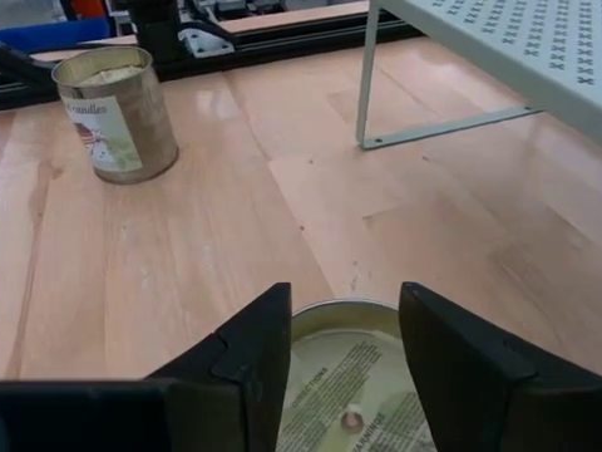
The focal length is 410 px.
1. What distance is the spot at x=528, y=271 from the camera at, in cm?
Around 26.1 cm.
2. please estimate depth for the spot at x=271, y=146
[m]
Around 0.380 m.
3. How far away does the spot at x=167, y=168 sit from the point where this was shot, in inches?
Around 14.1 in.
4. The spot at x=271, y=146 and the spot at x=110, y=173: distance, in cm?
Around 14.1 cm.
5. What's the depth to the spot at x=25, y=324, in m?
Around 0.248 m.
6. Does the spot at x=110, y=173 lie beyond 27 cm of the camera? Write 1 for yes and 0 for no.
1
